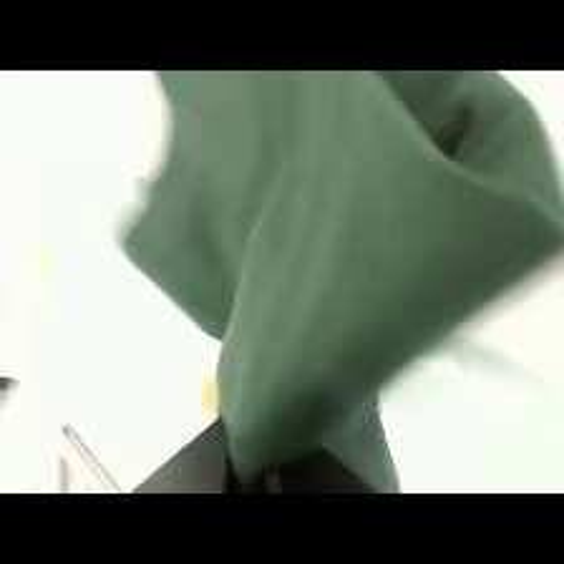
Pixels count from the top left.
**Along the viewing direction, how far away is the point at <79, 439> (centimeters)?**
70

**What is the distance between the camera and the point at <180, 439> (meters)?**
0.50

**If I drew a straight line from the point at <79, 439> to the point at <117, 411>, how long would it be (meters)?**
0.14

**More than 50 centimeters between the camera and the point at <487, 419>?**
No

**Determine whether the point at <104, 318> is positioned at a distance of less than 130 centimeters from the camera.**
Yes

